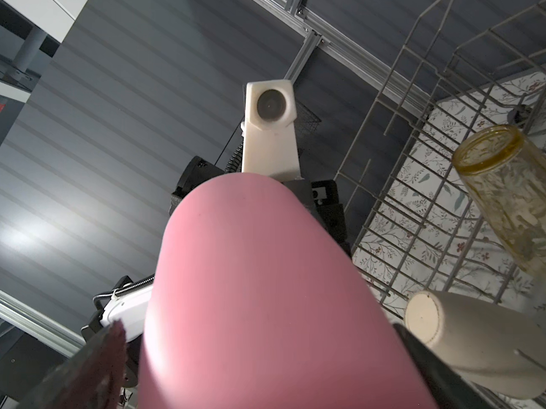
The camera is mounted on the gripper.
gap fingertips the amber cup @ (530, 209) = 301 mm
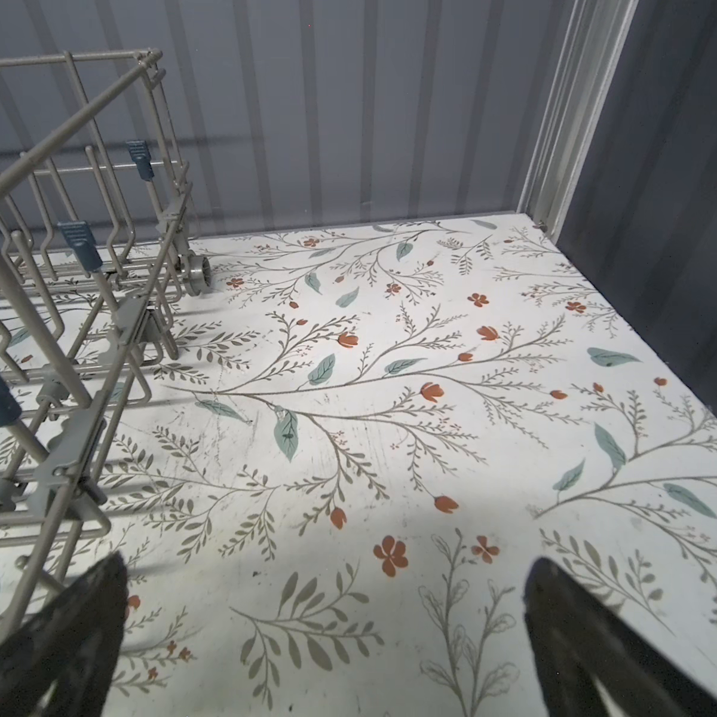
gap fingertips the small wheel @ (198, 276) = 278 mm
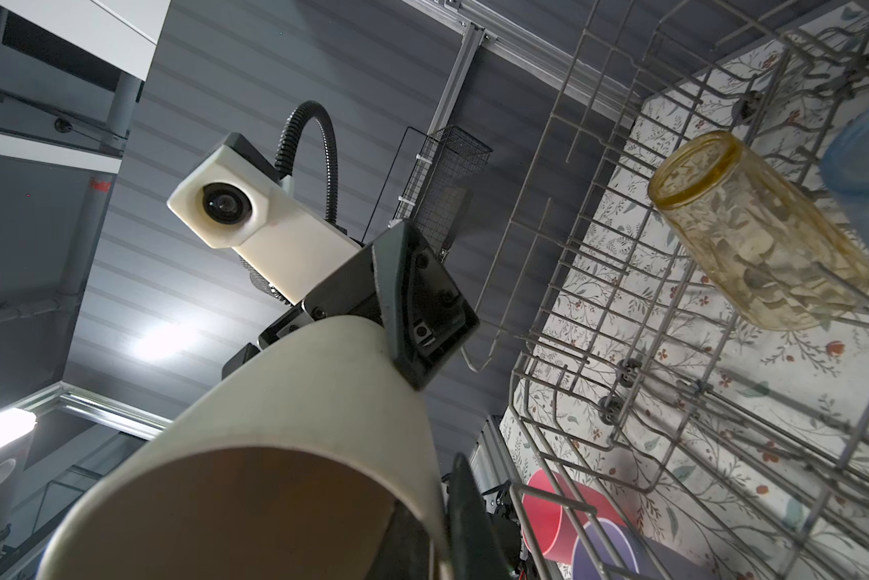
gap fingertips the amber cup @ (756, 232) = 260 mm
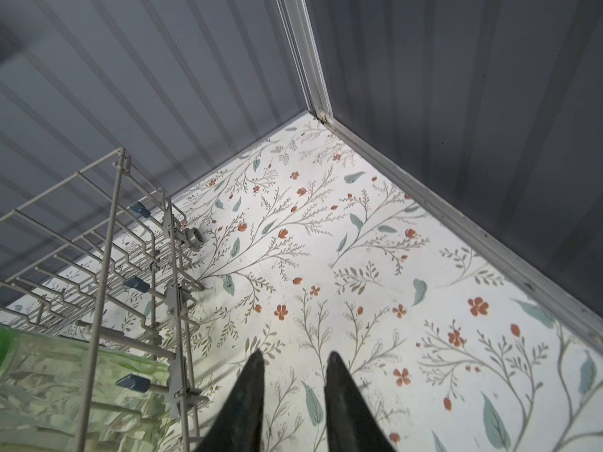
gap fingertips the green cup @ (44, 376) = 225 mm
